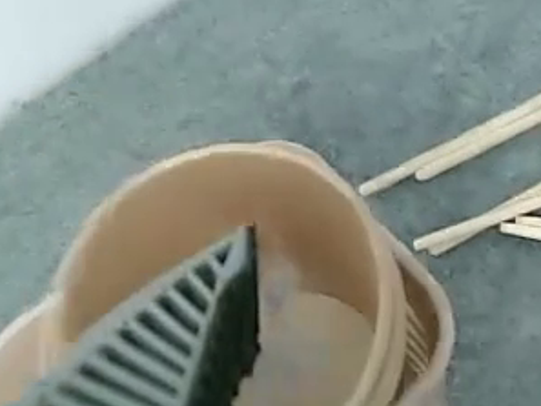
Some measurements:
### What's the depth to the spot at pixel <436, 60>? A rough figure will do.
35 cm

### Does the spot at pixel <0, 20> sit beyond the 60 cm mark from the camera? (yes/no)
no

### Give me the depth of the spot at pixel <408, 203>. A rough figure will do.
33 cm

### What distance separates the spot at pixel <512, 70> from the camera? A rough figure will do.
34 cm

